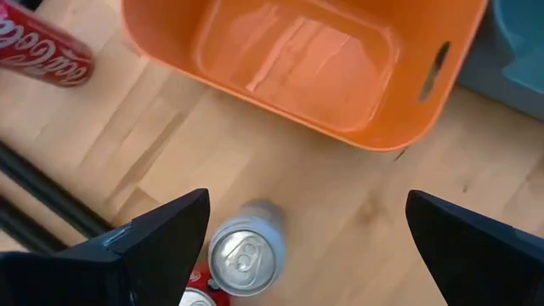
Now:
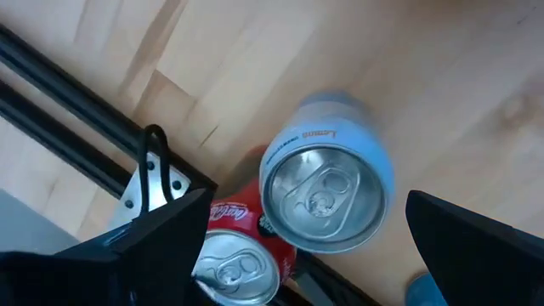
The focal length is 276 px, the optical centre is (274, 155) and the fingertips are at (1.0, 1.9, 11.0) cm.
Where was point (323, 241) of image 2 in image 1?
[243, 289]
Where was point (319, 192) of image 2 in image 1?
[241, 255]
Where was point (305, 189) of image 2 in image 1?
[234, 254]
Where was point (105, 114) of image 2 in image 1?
[91, 219]
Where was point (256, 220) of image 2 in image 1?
[205, 281]
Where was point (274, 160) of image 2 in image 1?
[218, 238]
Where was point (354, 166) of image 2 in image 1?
[260, 240]
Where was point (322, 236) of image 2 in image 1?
[243, 286]
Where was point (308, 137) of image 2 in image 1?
[237, 224]
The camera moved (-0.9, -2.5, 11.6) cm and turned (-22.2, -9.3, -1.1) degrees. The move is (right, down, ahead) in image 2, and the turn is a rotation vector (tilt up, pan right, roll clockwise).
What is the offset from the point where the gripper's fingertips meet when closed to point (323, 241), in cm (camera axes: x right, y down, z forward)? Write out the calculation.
In image 1: (243, 289)
Lens distortion: small
With the camera's turn undone = (243, 289) rotated by (22.2, 9.3, 1.1) degrees = (288, 172)
Disparity in y = 172 - 241 = -69 px
Pixels from centre = 172 - 155 = 17 px
Depth = (focal length × move down - pixels from centre × move ahead) / disparity = (276 × (-2.5) - 17 × 11.6) / (-69) = (-690 - 197.2) / (-69) = -887.2 / (-69) = 12.9 cm
Right of the camera = (x - centre x) × depth / focal length = (323 - 274) × 12.9 / 276 = 2.3 cm
Down from the camera = (y - centre y) × depth / focal length = (241 - 155) × 12.9 / 276 = 4.0 cm
Offset = (right, down, depth) - fingertips = (2.3, 4.0, 12.9) - (1.0, 1.9, 11.0) = (1.3, 2.1, 1.9) cm
Would closing now pinch that exact spot? no
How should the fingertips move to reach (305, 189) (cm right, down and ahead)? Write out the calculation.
In image 1: (234, 254)
Lens distortion: small
With the camera's turn undone = (234, 254) rotated by (22.2, 9.3, 1.1) degrees = (280, 142)
Disparity in y = 142 - 189 = -47 px
Pixels from centre = 142 - 155 = -13 px
Depth = (focal length × move down - pixels from centre × move ahead) / disparity = (276 × (-2.5) - (-13) × 11.6) / (-47) = (-690 - (-150.8)) / (-47) = -539.2 / (-47) = 11.5 cm
Right of the camera = (x - centre x) × depth / focal length = (305 - 274) × 11.5 / 276 = 1.3 cm
Down from the camera = (y - centre y) × depth / focal length = (189 - 155) × 11.5 / 276 = 1.4 cm
Offset = (right, down, depth) - fingertips = (1.3, 1.4, 11.5) - (1.0, 1.9, 11.0) = (0.3, -0.5, 0.5) cm
Would closing now pinch that exact spot? maybe
